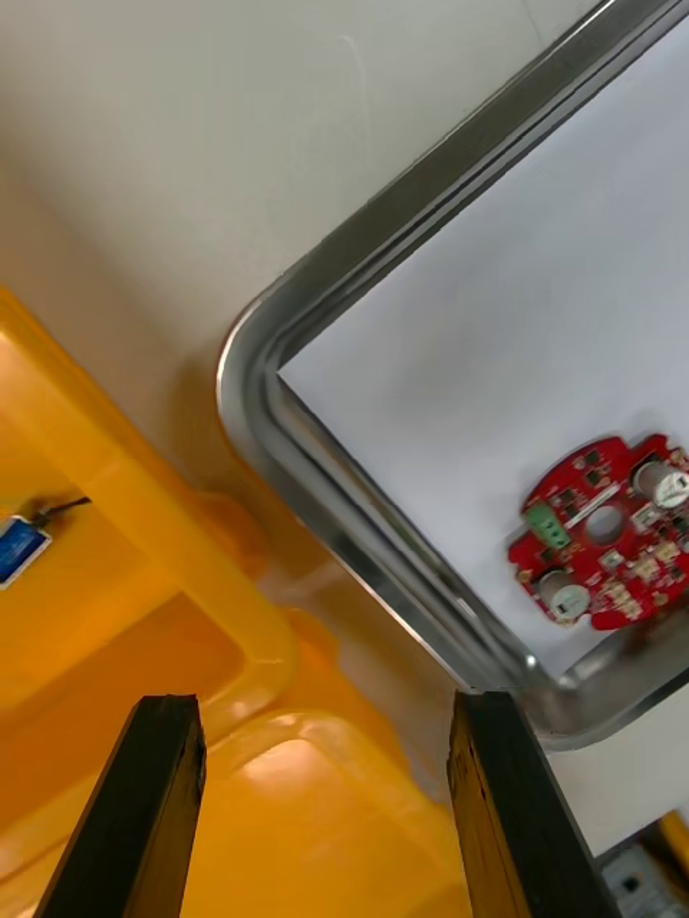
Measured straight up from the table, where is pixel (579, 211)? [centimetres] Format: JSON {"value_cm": 0.0}
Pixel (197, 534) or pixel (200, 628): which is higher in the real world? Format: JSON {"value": "pixel (197, 534)"}
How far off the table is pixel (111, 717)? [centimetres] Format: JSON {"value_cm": 4.5}
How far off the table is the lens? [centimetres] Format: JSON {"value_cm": 20.9}
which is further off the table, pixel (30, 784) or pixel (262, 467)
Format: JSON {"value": "pixel (30, 784)"}
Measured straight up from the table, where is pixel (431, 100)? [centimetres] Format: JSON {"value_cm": 0.0}
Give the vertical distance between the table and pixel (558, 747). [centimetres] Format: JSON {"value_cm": 3.3}
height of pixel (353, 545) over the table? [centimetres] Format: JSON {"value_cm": 2.8}
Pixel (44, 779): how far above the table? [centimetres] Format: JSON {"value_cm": 5.3}
